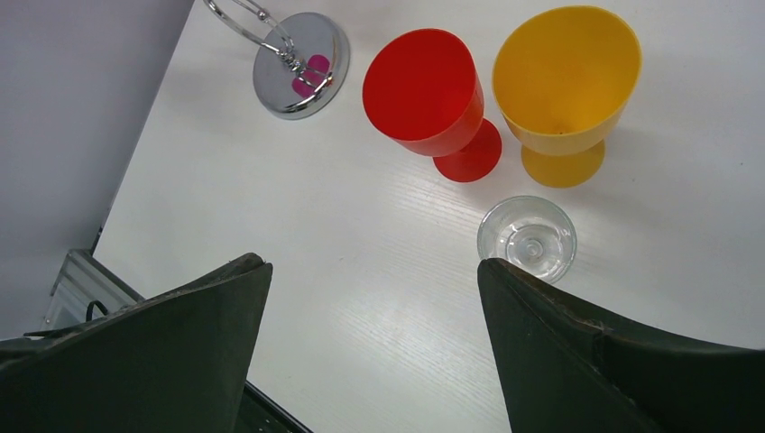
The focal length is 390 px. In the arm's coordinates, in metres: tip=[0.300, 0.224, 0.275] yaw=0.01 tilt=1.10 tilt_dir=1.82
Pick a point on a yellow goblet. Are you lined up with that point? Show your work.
Yellow goblet: pixel (569, 58)
Where the gripper would land if lowered vertically: (490, 276)
Gap right in the picture ≈ 0.081 m
Gap up in the picture ≈ 0.148 m
Picture right, in the arm's axes = (cos(yaw), sin(yaw)) = (cos(0.01), sin(0.01)) = (1.000, 0.010)
Picture up, in the arm's axes = (-sin(yaw), cos(yaw)) = (-0.010, 1.000)
Move = gap right × picture right + gap up × picture up = 0.081 × (1.000, 0.010) + 0.148 × (-0.010, 1.000) = (0.080, 0.149) m
New position = tip + move = (0.300, 0.224) + (0.080, 0.149) = (0.380, 0.373) m
Length of the move = √(0.080² + 0.149²) = 0.169 m
Lined up (within 0.02 m)? 0.169 ≥ 0.02, so no
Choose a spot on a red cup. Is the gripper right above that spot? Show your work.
Red cup: pixel (420, 94)
Where the gripper would land if lowered vertically: (490, 276)
Gap right in the picture ≈ -0.030 m
Gap up in the picture ≈ 0.145 m
Picture right, in the arm's axes = (cos(yaw), sin(yaw)) = (cos(0.01), sin(0.01)) = (1.000, 0.010)
Picture up, in the arm's axes = (-sin(yaw), cos(yaw)) = (-0.010, 1.000)
Move = gap right × picture right + gap up × picture up = -0.030 × (1.000, 0.010) + 0.145 × (-0.010, 1.000) = (-0.031, 0.145) m
New position = tip + move = (0.300, 0.224) + (-0.031, 0.145) = (0.269, 0.369) m
Length of the move = √((-0.031)² + 0.145²) = 0.148 m
Lined up (within 0.02 m)? 0.148 ≥ 0.02, so no
